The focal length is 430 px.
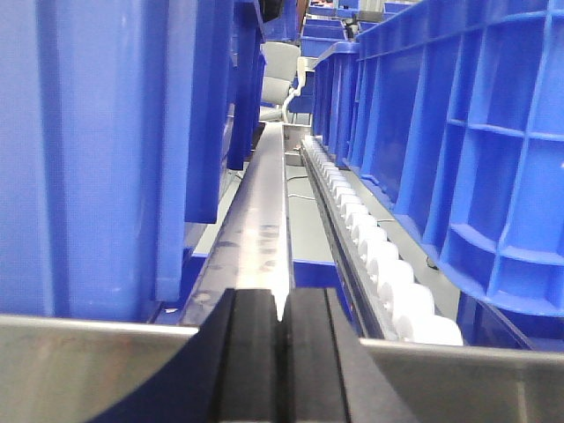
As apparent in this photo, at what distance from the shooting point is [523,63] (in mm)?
186

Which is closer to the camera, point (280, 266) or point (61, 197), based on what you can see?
point (61, 197)

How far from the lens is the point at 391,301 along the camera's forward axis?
260mm

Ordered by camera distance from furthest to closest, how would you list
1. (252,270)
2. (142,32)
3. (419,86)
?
1. (419,86)
2. (252,270)
3. (142,32)

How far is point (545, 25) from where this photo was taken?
0.558ft

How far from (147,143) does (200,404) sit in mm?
108

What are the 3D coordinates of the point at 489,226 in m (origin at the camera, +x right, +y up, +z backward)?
(0.104, -0.016, -0.209)

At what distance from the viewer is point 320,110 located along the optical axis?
932 mm

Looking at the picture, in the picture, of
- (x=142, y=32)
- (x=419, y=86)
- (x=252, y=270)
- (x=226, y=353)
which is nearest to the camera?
(x=226, y=353)

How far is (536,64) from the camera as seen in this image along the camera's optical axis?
0.179 m

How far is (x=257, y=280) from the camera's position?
0.761 feet

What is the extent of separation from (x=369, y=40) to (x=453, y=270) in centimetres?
29.8

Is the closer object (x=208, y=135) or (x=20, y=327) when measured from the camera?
(x=20, y=327)

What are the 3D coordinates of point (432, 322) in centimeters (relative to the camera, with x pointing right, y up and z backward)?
(8.8, -7.1, -23.9)

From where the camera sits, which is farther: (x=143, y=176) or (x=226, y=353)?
(x=143, y=176)

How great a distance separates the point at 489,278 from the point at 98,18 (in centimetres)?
19.1

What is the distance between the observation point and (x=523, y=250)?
0.197 m

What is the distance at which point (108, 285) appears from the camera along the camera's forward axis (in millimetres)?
158

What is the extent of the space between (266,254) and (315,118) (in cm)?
81.8

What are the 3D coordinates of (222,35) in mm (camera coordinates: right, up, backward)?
(-30, 94, -260)

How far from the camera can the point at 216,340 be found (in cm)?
8.2

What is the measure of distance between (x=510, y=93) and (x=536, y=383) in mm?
120

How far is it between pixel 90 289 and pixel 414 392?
12.0 centimetres
